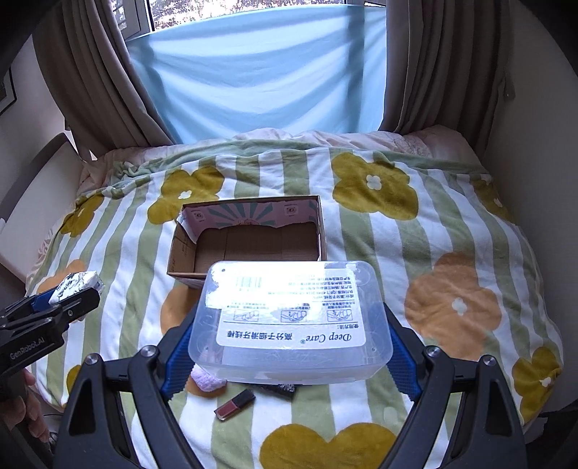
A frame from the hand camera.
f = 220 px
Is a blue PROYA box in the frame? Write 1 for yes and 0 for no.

0

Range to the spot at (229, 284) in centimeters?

9.8 centimetres

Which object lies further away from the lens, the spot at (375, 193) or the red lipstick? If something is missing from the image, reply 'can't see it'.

the spot at (375, 193)

